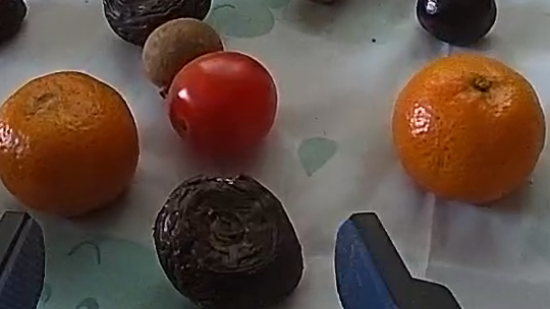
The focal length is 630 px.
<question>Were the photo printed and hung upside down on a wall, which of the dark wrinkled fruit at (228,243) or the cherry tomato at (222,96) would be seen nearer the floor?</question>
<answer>the cherry tomato</answer>
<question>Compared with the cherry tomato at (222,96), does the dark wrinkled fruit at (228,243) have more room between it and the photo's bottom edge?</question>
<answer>no</answer>
